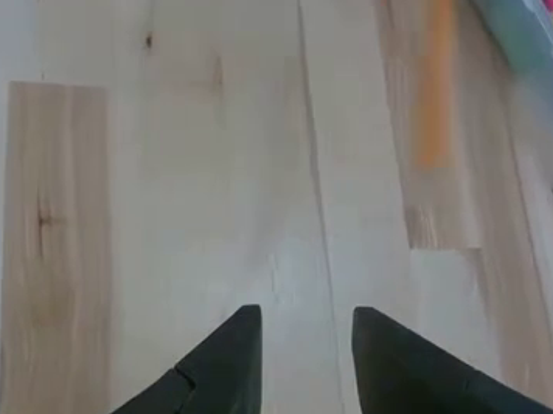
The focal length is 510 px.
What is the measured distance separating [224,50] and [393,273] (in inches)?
5.19

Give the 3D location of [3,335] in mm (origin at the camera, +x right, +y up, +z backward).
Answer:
(-99, -47, -176)

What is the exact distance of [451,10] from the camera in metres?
0.30

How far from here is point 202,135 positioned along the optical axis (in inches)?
8.85

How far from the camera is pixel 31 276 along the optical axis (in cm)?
18.5

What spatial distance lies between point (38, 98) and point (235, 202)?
0.09m

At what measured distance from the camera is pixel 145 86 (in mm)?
222

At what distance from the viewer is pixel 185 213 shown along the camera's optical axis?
21.2 centimetres

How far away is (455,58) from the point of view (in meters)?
0.29

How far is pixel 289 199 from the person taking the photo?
0.23 m

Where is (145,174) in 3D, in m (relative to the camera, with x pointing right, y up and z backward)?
(-0.055, 0.013, -0.211)

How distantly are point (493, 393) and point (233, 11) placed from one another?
22.3cm

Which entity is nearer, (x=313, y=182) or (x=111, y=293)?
(x=111, y=293)

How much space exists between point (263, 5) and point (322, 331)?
161mm

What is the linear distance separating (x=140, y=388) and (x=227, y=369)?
0.13 m

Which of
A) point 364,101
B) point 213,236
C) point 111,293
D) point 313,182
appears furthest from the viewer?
point 364,101

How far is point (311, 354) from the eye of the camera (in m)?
0.21

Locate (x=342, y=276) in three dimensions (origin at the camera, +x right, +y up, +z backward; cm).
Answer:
(3.0, -3.2, -22.9)

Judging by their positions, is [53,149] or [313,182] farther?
[313,182]

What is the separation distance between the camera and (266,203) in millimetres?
226

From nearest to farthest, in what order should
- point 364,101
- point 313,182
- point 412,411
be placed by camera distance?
point 412,411
point 313,182
point 364,101

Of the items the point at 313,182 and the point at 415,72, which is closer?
the point at 313,182

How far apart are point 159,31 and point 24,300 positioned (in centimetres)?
13.1
